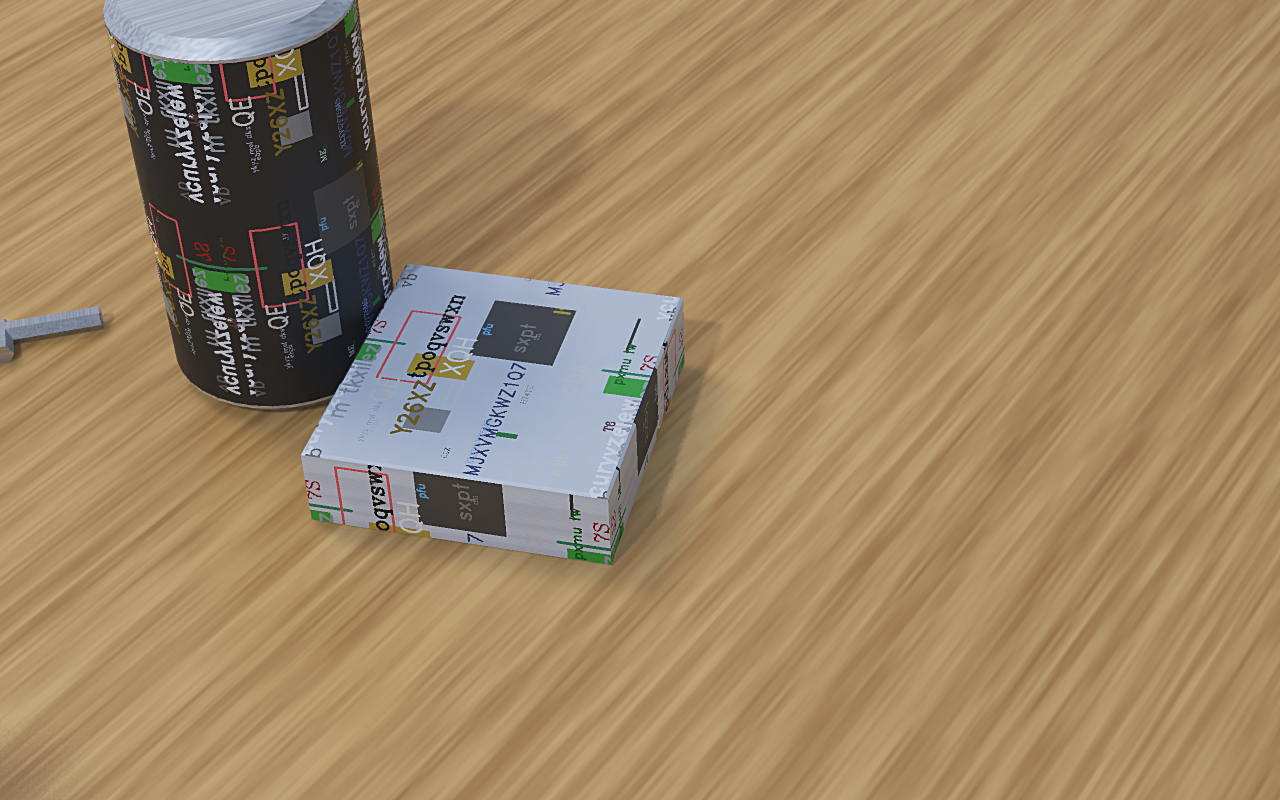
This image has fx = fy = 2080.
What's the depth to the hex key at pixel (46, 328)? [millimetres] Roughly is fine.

627 millimetres

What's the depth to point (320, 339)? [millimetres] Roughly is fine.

585 millimetres

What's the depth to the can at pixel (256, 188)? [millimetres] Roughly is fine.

548 millimetres

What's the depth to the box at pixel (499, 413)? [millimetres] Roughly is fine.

559 millimetres

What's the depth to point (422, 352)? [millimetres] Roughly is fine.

581 millimetres

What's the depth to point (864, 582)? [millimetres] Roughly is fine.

541 millimetres

